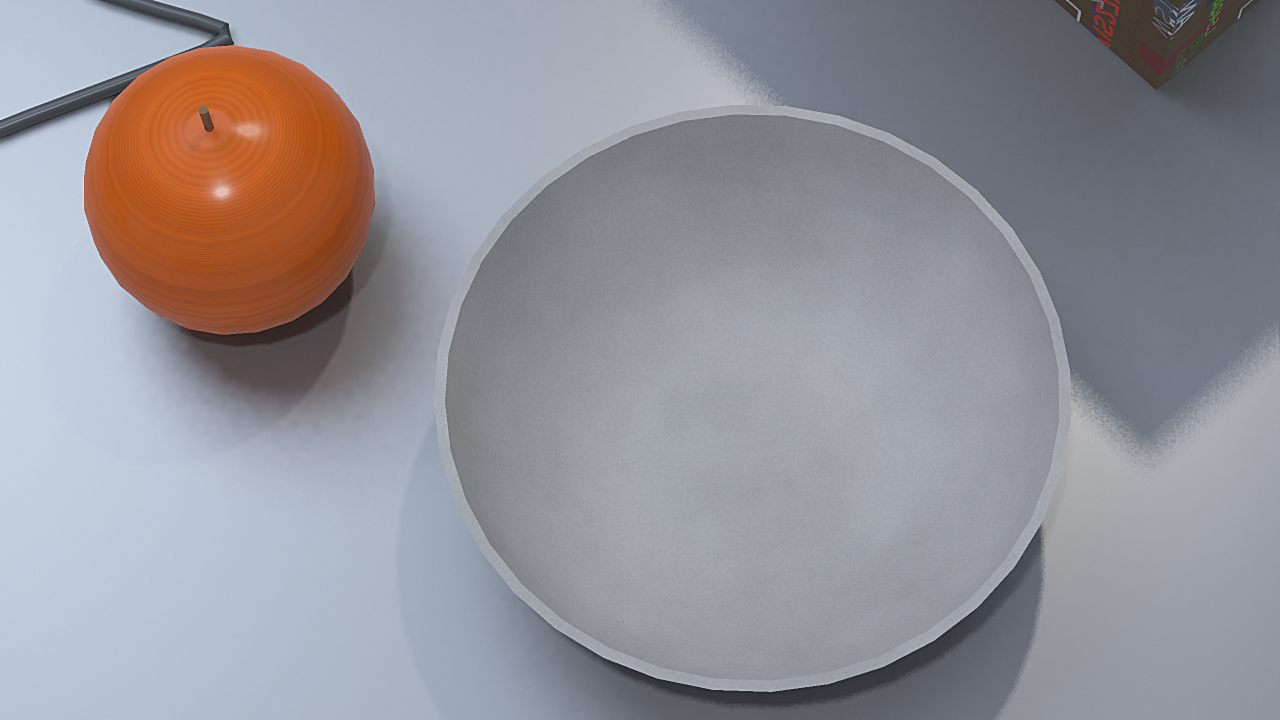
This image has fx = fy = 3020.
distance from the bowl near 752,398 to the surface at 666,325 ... 3.3 cm.
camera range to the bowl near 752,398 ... 84.9 cm.
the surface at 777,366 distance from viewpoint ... 85.3 cm.
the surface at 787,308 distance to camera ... 85.9 cm.
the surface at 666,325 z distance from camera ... 85.8 cm.
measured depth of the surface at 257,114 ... 81.1 cm.
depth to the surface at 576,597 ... 80.6 cm.
